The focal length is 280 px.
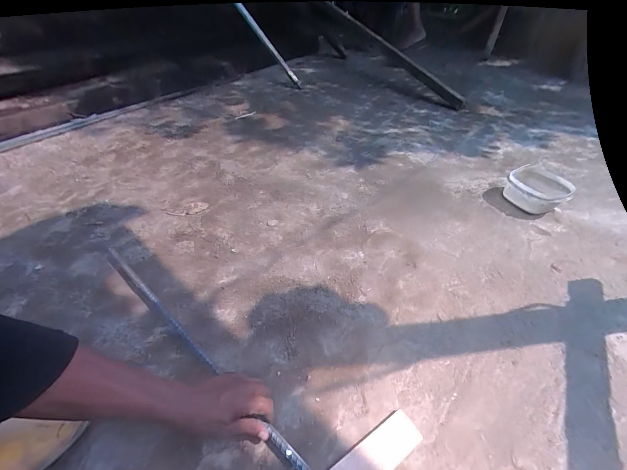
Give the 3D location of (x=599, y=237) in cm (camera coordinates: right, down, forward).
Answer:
(81.1, 0.7, 79.1)

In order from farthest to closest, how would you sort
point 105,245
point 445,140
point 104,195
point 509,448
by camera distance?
point 445,140 > point 104,195 > point 105,245 > point 509,448

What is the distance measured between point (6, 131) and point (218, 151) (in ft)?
2.537

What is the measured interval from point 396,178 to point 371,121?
0.409 m

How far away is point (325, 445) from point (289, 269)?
0.352m

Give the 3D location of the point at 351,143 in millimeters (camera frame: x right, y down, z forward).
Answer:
(149, -364, 1105)

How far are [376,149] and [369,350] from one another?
2.606 feet

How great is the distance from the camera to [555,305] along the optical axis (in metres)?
0.630

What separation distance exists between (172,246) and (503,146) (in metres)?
1.296

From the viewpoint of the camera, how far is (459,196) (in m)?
0.898

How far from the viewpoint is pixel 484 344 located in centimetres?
56.2

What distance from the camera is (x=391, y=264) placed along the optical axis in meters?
0.700

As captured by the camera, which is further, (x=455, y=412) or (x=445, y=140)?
(x=445, y=140)

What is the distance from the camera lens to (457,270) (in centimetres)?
68.9

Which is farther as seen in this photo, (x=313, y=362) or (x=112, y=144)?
(x=112, y=144)

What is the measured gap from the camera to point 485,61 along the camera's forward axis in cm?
203.7

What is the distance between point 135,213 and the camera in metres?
0.787

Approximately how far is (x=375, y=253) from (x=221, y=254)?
1.291ft

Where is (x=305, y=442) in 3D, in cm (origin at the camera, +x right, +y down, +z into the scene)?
(-1.3, 32.1, 43.1)

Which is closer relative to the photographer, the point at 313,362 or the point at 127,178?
the point at 313,362

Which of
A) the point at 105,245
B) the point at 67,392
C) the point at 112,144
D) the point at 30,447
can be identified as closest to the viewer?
the point at 67,392

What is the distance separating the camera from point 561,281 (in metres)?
0.679

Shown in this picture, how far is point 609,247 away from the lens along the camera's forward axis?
0.757m
